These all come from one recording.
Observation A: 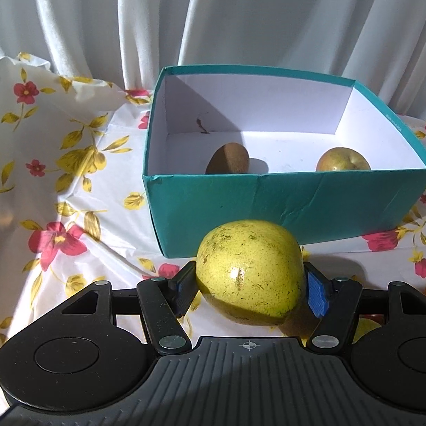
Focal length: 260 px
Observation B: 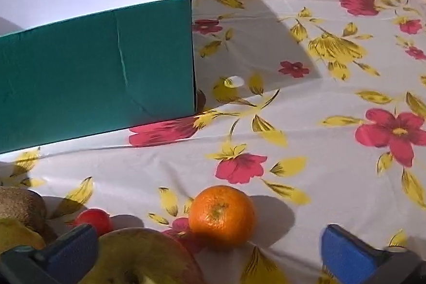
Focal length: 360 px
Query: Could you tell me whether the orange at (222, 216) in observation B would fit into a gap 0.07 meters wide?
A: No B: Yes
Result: B
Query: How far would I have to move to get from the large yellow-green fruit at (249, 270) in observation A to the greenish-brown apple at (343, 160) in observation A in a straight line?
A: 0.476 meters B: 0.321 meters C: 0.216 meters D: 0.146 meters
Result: C
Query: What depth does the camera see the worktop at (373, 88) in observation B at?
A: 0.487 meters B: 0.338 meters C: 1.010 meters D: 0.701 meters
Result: B
